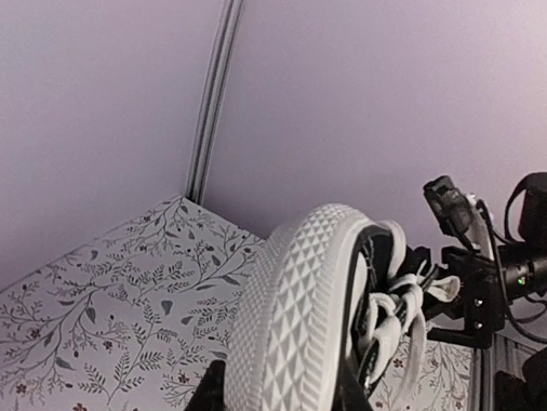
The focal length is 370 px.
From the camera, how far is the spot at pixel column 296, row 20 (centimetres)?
62.0 cm.
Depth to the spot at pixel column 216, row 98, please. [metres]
0.741 m.
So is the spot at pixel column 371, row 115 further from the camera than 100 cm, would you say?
No.
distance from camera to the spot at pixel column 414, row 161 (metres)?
0.613 m.
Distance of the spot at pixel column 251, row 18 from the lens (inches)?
25.9 in.
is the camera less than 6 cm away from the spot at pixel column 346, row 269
No.
